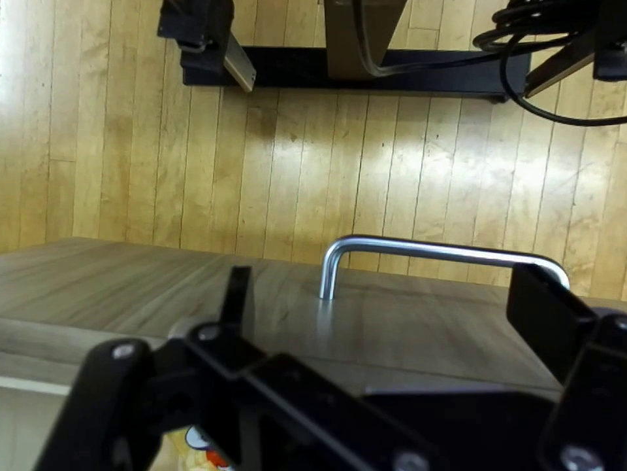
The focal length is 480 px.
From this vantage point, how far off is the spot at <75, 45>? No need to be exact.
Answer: 93 cm
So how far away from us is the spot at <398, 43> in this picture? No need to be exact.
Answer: 90 cm
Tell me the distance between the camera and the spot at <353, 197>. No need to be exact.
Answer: 94 cm
